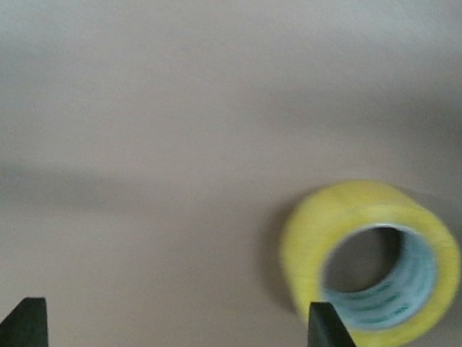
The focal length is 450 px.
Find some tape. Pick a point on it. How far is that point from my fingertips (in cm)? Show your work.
Where the fingertips would meet: pixel (178, 326), depth ≈ 16.4 cm
Tape: pixel (384, 316), depth ≈ 31.2 cm
Ahead = object depth - fingertip depth = 31.2 - 16.4 = 14.8 cm
Right of the fingertips ≈ 13.6 cm
Down from the fingertips ≈ 5.0 cm
Straight-line distance = sqrt(ahead^2 + right^2 + down^2) = sqrt(14.8^2 + 13.6^2 + 5.0^2) = 20.7 cm
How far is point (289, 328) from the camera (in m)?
0.352
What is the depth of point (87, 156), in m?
0.316
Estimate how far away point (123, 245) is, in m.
0.333
